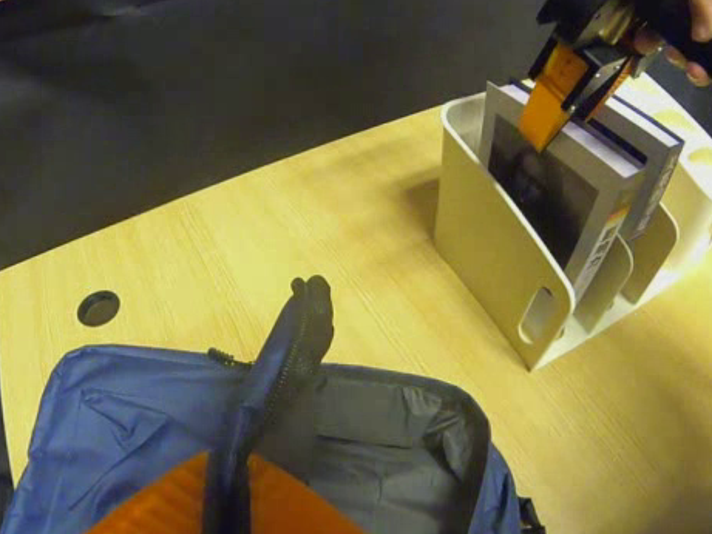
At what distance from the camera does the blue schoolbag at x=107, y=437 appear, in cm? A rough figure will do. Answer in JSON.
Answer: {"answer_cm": 33}
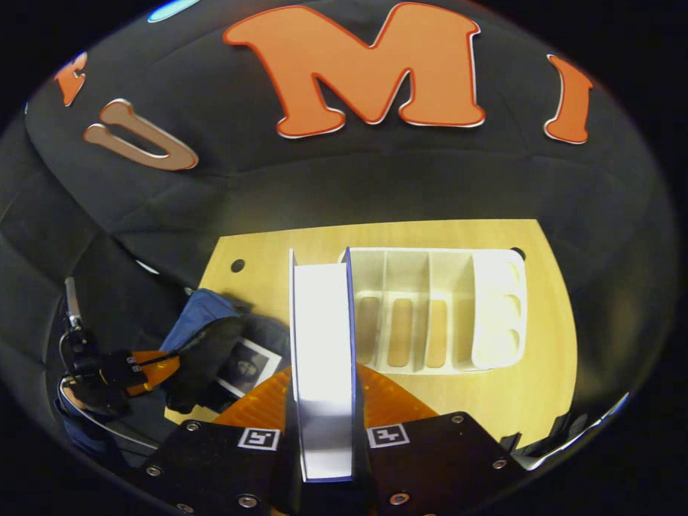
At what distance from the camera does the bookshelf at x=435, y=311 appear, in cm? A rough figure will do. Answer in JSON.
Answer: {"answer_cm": 52}
